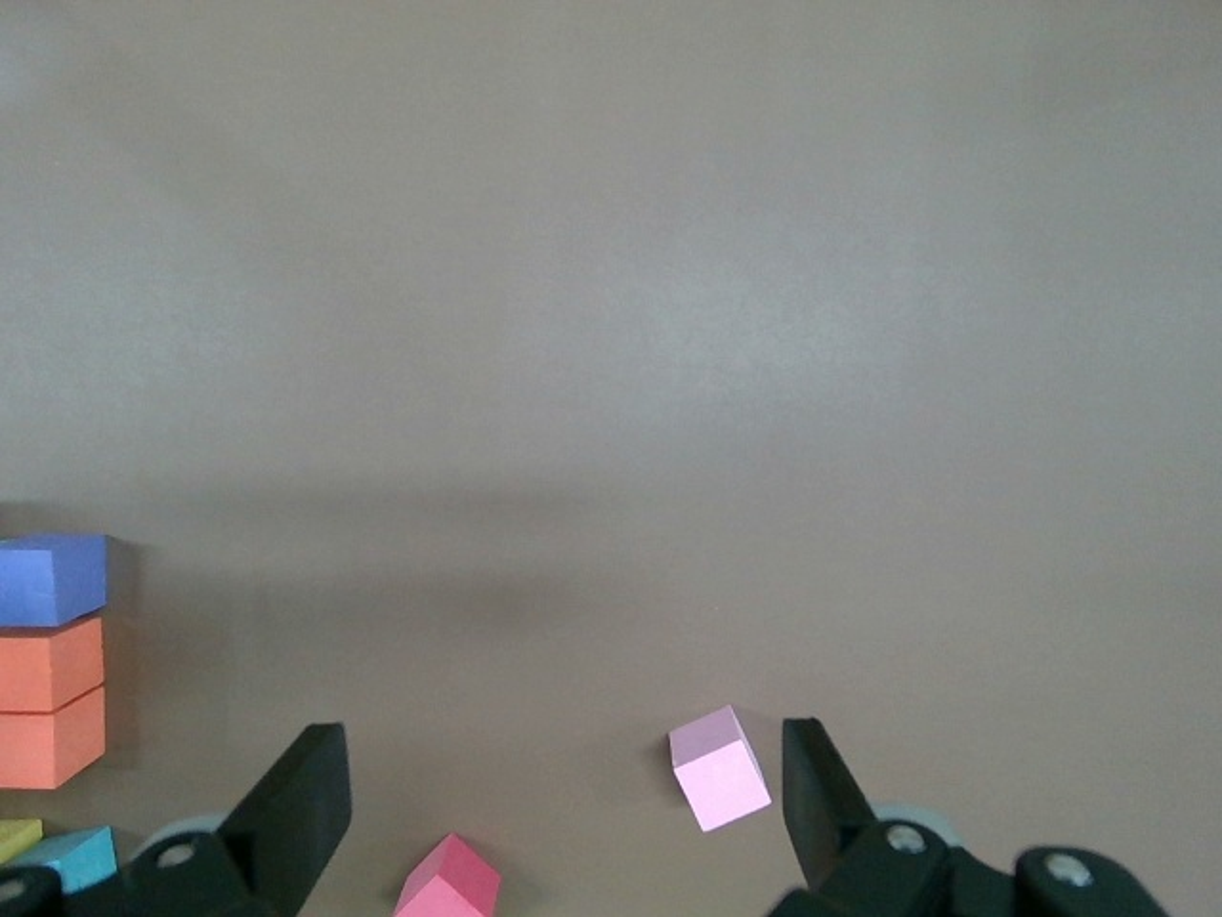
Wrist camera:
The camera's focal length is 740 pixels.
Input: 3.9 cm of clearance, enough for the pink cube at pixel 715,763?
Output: No.
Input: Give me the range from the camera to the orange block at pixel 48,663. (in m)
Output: 0.574
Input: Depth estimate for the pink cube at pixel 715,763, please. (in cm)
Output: 58.5
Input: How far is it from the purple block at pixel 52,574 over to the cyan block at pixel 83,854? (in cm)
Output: 25.4
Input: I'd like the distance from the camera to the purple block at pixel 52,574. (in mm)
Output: 569
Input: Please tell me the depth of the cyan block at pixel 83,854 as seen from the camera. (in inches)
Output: 24.6
